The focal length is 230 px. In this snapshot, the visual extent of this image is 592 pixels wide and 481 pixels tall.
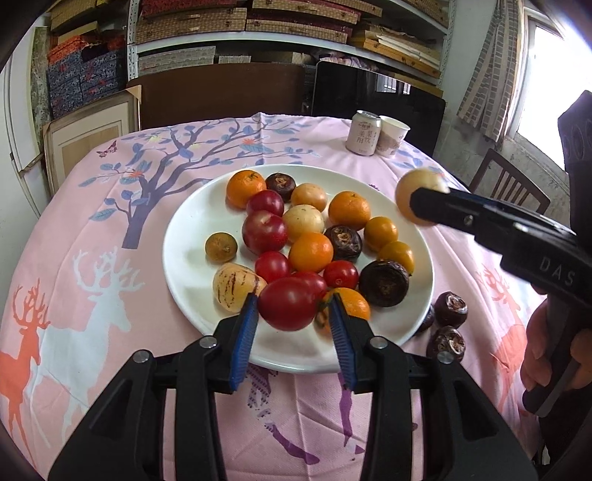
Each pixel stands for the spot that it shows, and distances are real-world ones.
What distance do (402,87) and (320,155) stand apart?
1102 mm

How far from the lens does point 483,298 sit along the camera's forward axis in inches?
8.05

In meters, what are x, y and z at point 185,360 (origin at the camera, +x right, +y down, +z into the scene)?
(-0.036, 0.040, 0.064)

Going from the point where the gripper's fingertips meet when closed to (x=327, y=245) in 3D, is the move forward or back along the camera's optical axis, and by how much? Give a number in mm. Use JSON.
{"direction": "forward", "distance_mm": 57}

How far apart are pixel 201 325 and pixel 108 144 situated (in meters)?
0.571

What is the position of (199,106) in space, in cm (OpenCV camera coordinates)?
(-44.3, -65.4, 87.9)

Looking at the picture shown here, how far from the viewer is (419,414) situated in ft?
0.409

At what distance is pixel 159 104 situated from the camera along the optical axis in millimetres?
793

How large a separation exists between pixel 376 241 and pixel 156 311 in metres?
0.214

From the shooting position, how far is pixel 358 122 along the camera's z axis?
404 millimetres

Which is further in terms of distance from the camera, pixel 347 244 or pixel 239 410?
pixel 347 244

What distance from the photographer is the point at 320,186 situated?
26.3 cm

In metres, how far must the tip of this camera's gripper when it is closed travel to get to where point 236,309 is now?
0.042

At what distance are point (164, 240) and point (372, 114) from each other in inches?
18.25

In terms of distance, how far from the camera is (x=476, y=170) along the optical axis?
1.087 m

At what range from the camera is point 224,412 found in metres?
0.122

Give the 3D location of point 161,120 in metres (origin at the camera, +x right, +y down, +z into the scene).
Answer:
(-0.629, -0.591, 0.841)

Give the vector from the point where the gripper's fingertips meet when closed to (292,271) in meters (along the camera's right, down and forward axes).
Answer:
(0.000, -0.013, 0.054)

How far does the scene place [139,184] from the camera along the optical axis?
11.35 inches

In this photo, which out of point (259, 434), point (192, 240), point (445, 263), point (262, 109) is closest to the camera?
point (259, 434)

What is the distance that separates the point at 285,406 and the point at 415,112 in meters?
1.555

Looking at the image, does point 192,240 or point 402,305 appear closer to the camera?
point 402,305

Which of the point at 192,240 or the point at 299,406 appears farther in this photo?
the point at 192,240

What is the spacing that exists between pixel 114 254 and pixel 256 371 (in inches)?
7.67

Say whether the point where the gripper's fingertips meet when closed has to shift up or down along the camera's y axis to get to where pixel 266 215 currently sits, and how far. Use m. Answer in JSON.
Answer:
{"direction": "up", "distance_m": 0.060}

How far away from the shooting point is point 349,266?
0.178 m

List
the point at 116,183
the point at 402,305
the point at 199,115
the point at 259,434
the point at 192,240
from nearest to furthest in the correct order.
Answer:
the point at 259,434
the point at 402,305
the point at 192,240
the point at 116,183
the point at 199,115
